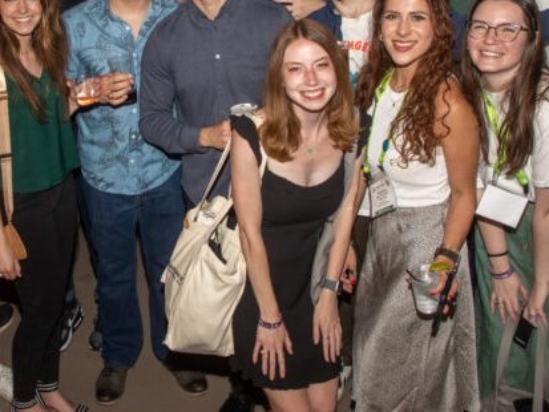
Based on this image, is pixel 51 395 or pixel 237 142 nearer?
pixel 237 142

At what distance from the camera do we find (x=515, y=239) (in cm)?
342

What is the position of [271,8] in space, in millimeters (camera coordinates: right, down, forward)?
(-11, -919, 3675)

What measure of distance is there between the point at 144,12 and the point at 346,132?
4.45ft

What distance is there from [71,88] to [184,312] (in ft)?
3.97

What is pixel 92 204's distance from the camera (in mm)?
4045

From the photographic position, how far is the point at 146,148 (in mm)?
3930

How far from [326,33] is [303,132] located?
383mm

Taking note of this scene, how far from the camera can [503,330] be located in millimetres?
3496

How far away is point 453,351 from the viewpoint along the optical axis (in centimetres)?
327

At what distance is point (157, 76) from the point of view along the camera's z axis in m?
3.67

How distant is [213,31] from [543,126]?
4.83 feet

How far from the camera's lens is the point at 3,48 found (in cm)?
327

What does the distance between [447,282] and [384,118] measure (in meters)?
0.66

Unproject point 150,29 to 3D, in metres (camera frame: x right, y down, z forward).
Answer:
(-0.61, -0.86, 3.84)

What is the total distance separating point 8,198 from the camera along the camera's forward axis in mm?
3371

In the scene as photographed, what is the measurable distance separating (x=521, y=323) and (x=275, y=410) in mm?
1070

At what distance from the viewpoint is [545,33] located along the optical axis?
350 cm

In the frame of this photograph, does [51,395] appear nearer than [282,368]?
No

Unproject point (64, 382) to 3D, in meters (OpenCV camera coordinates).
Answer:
(-1.16, 0.98, 4.41)

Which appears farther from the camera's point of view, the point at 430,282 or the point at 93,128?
the point at 93,128
